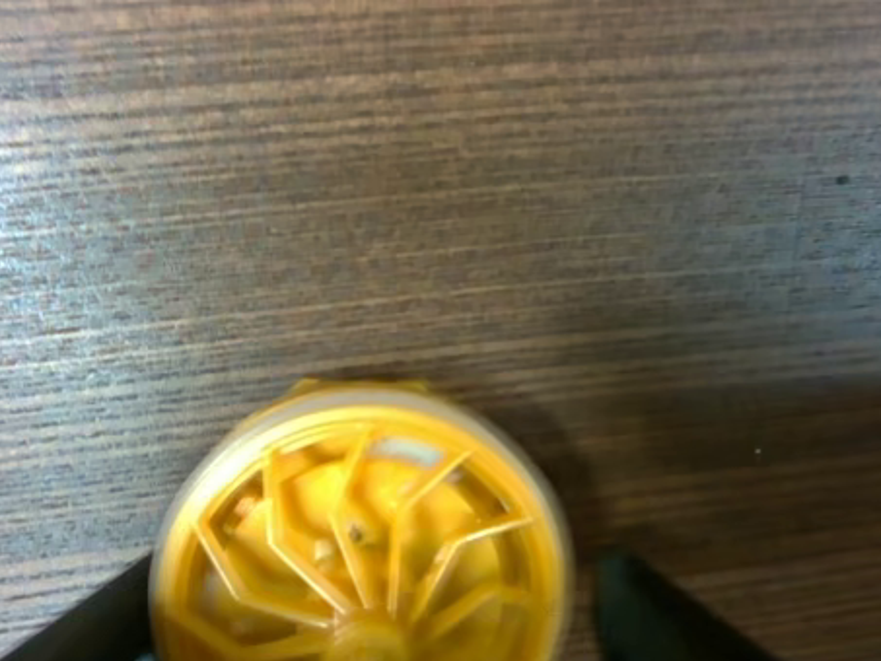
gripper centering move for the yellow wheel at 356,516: left 0.4 centimetres, up 1.9 centimetres
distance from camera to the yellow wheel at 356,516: 7.9 centimetres
